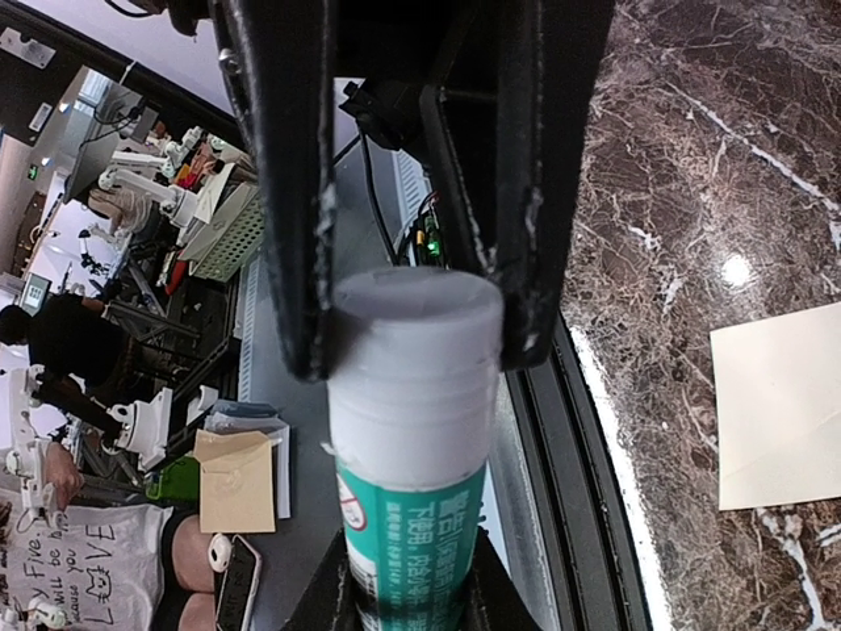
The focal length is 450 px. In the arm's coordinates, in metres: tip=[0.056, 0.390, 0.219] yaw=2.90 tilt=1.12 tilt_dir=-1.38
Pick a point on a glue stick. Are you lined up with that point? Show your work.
Glue stick: at (413, 381)
Going straight down, the gripper lands at: (410, 545)
Offset right in the image ≈ 0.040 m
Offset up in the image ≈ 0.017 m
Image right, in the arm's axes = (cos(yaw), sin(yaw)) = (cos(2.90), sin(2.90)) = (-0.971, 0.239)
Image up, in the arm's axes = (-sin(yaw), cos(yaw)) = (-0.239, -0.971)
Move = offset right * image right + offset up * image up = 0.040 * (-0.971, 0.239) + 0.017 * (-0.239, -0.971) = (-0.043, -0.007) m
Goal = tip + move = (0.056, 0.390) + (-0.043, -0.007) = (0.013, 0.383) m
Distance to move = sqrt((-0.043)^2 + (-0.007)^2) = 0.044 m
Lined up (within 0.02 m)? 0.044 >= 0.02, so no
